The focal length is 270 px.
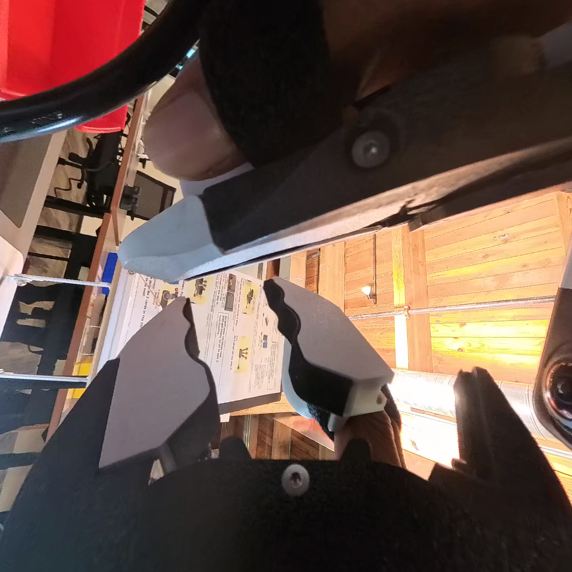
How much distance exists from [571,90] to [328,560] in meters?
0.073

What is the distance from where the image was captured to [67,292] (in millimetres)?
1443

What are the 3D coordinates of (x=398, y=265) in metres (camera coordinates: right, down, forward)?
(1.134, -0.220, 2.667)

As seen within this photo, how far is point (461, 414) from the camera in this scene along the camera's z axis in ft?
0.203

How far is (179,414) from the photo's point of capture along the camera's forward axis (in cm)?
6.4

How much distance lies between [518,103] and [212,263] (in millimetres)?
64

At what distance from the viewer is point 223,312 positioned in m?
0.577

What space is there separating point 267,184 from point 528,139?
39 millimetres

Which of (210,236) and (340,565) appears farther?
(210,236)

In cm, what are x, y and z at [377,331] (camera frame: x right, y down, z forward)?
(110.6, 54.1, 319.8)

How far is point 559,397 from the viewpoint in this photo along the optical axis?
0.077 m

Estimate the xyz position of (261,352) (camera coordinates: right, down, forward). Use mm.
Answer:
(-61, 165, 679)

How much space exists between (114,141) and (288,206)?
82.71 inches

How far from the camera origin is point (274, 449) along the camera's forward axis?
423.3 centimetres

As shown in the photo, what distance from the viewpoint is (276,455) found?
0.171 ft

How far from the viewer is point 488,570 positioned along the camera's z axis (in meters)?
0.039

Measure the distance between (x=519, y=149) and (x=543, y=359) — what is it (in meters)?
0.090

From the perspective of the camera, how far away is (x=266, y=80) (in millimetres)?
44
